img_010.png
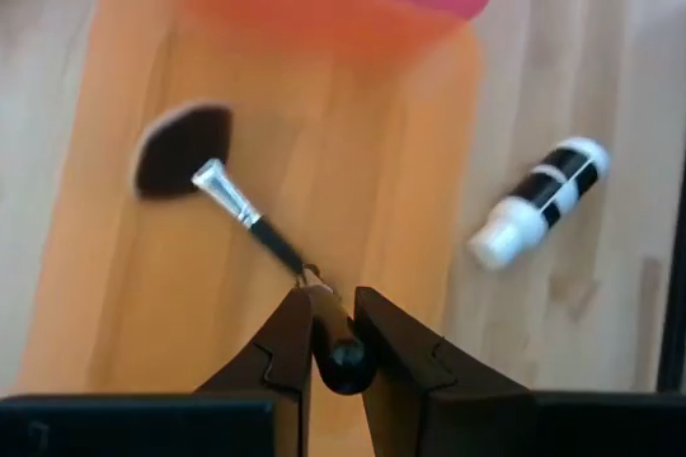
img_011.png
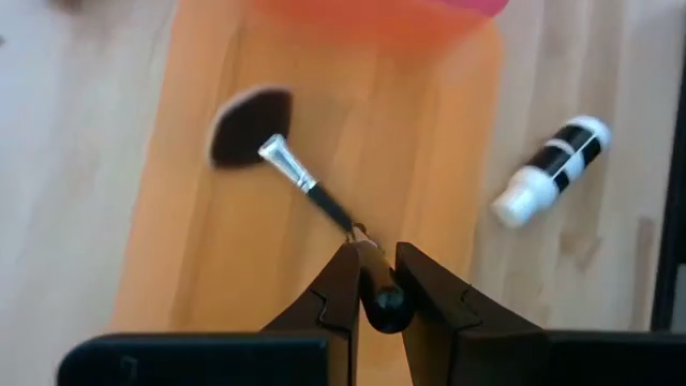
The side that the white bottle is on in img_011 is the right.
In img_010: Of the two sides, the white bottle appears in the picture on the right.
